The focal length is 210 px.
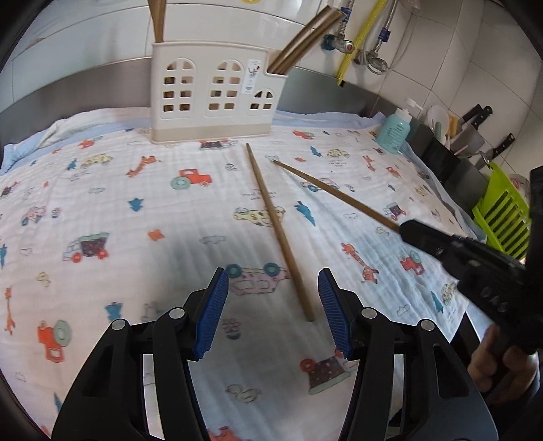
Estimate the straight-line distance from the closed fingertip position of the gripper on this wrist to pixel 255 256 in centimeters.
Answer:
4.5

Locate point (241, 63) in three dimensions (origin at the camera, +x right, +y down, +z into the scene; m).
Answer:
(-0.040, -0.196, 0.207)

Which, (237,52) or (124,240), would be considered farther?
(237,52)

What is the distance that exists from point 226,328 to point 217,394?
49 mm

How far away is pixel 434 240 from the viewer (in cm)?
11.4

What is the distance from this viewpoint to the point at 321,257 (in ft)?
0.62

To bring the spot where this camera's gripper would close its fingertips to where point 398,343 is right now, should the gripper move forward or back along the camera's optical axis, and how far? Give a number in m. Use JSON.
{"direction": "back", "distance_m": 0.070}

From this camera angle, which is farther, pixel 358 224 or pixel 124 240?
pixel 358 224

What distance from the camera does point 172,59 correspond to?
0.17 m

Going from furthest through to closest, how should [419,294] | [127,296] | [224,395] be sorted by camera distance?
[419,294] → [127,296] → [224,395]

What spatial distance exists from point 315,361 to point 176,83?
0.31 m

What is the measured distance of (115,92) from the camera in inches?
9.21

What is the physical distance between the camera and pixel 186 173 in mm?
219

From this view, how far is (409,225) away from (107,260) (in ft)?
0.79

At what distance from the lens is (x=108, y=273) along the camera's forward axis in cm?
12.3

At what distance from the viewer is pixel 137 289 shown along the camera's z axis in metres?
0.12

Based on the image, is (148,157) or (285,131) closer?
(148,157)

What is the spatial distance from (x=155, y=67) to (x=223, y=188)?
0.17 metres

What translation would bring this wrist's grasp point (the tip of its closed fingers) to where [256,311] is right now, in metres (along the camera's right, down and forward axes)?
(-0.013, 0.032, 0.010)

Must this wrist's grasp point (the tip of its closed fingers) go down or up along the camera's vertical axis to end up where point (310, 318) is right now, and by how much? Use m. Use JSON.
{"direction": "down", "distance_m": 0.041}

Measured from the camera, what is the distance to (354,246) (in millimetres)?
210

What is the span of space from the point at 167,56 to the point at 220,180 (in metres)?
0.17

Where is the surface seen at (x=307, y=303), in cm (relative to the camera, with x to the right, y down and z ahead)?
(2.7, 6.6, 15.3)

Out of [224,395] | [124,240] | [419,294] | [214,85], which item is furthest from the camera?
[214,85]

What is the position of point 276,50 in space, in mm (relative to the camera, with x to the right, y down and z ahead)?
(4, -269, 253)

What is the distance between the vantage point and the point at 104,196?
0.17m

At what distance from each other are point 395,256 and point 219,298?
0.21 m
